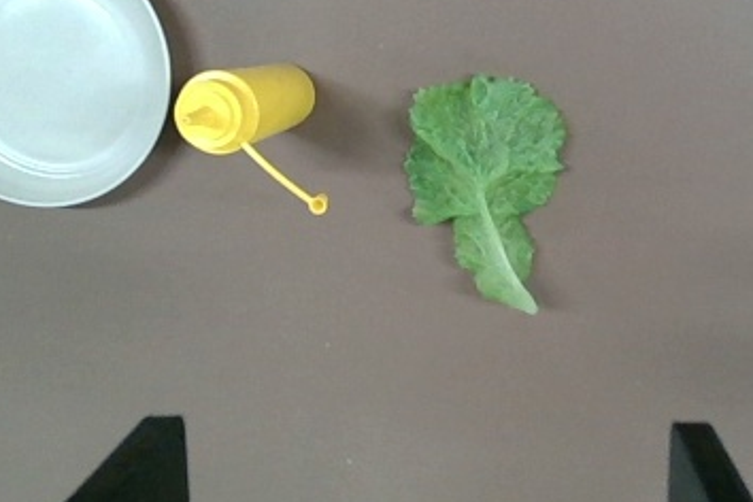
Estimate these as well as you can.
How much space is there between your fingertips and the lettuce leaf in millimeters? Roughly is fine. Answer in JSON.
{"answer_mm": 426}
For a student exercise: find the displacement, in the gripper frame, from the fingertips to the yellow squeeze bottle. Measure in millimeters. Roughly is fine. Answer in JSON. Count right and up and forward as positive.
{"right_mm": -127, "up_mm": 43, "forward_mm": 323}
